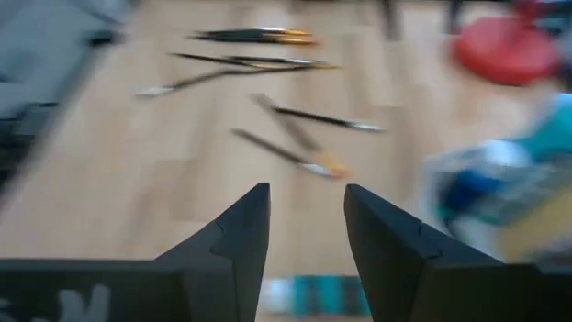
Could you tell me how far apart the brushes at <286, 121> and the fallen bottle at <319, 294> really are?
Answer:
22.2 centimeters
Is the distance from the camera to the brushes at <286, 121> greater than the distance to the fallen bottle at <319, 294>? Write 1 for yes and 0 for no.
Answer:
1
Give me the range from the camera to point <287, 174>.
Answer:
34.5 centimeters
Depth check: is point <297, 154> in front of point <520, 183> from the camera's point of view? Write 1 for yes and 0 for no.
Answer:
0
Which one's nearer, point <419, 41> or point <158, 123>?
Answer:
point <158, 123>
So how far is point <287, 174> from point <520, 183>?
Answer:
21.9 centimeters
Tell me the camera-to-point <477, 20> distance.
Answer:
48.9 centimeters
